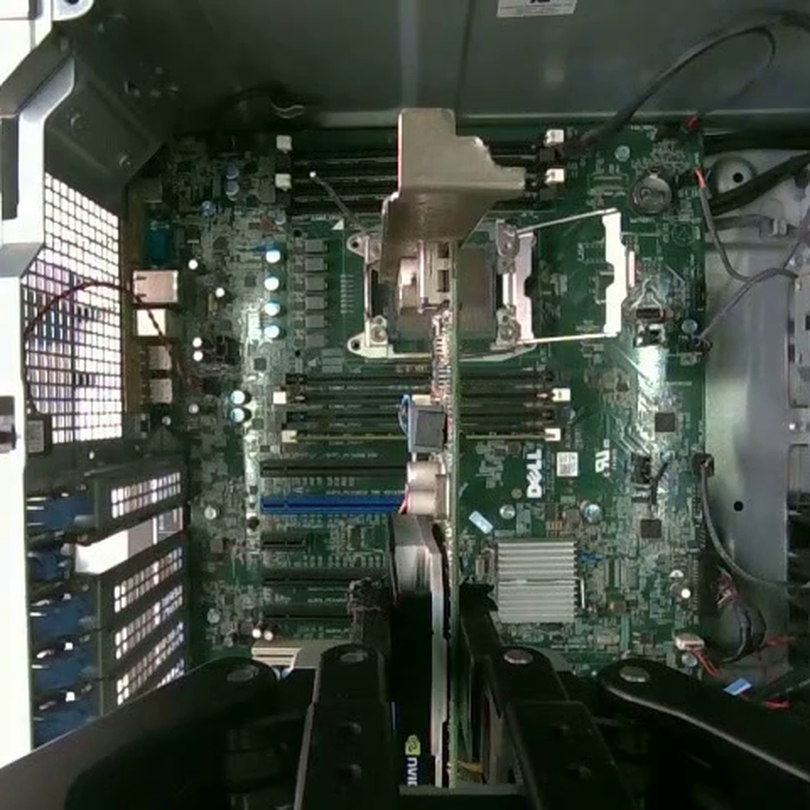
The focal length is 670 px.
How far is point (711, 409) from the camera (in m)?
0.38
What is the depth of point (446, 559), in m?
0.15
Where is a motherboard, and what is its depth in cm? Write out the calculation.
Location: (304, 421)
Edge pixels: (146, 408), (703, 396)
Size in the image = √((703 - 146)² + (408 - 396)²) = 557 px
True size ≈ 30.5 cm
Depth = focal length × true size / size in the image = 670 × 30.5 / 557 = 36.7 cm
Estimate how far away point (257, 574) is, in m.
0.38
